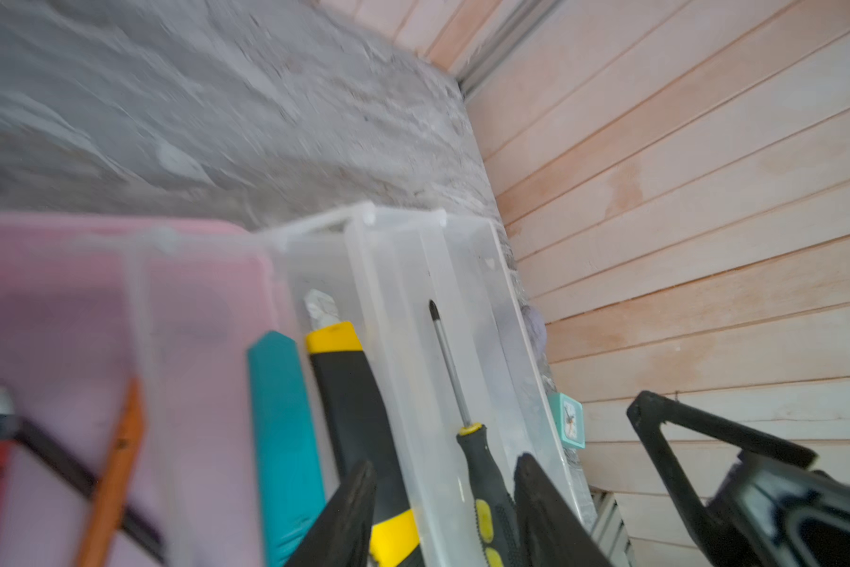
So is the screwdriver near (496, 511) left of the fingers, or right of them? Hmm, right.
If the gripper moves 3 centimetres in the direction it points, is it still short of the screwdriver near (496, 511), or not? yes
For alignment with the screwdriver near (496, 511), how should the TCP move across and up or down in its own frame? It's 2.9 centimetres to the right and 8.8 centimetres down.
